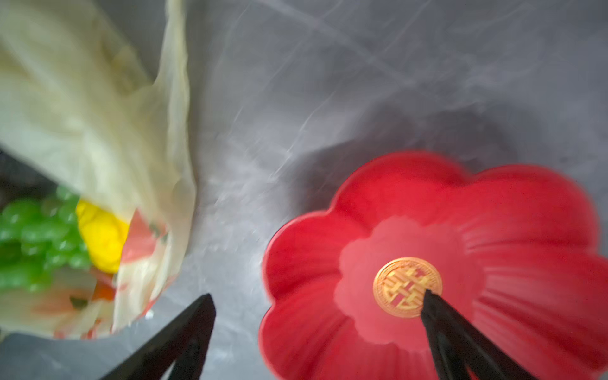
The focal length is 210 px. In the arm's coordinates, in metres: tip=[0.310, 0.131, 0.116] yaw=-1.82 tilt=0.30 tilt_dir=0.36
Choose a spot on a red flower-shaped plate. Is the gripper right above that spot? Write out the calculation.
Red flower-shaped plate: at (490, 238)
Where the gripper would land: (333, 223)
Error right in the picture ≈ 0.126 m
Error up in the picture ≈ -0.009 m
Picture right, in the arm's axes = (cos(yaw), sin(yaw)) = (cos(-1.82), sin(-1.82)) = (-0.247, -0.969)
Picture up, in the arm's axes = (-sin(yaw), cos(yaw)) = (0.969, -0.247)
Move = error right * picture right + error up * picture up = 0.126 * (-0.247, -0.969) + (-0.009) * (0.969, -0.247) = (-0.040, -0.120) m
Target = tip + move = (0.310, 0.131) + (-0.040, -0.120) = (0.270, 0.011) m
Distance to move = sqrt((-0.040)^2 + (-0.120)^2) = 0.126 m
Lined up (within 0.02 m)? 0.126 >= 0.02, so no
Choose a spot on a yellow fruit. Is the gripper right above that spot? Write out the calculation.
Yellow fruit: at (104, 231)
Where the gripper would land: (333, 223)
Error right in the picture ≈ -0.173 m
Error up in the picture ≈ 0.000 m
Picture right, in the arm's axes = (cos(yaw), sin(yaw)) = (cos(-1.82), sin(-1.82)) = (-0.247, -0.969)
Picture up, in the arm's axes = (-sin(yaw), cos(yaw)) = (0.969, -0.247)
Move = error right * picture right + error up * picture up = -0.173 * (-0.247, -0.969) + 0.000 * (0.969, -0.247) = (0.043, 0.168) m
Target = tip + move = (0.310, 0.131) + (0.043, 0.168) = (0.353, 0.299) m
Distance to move = sqrt(0.043^2 + 0.168^2) = 0.173 m
Lined up (within 0.02 m)? 0.173 >= 0.02, so no
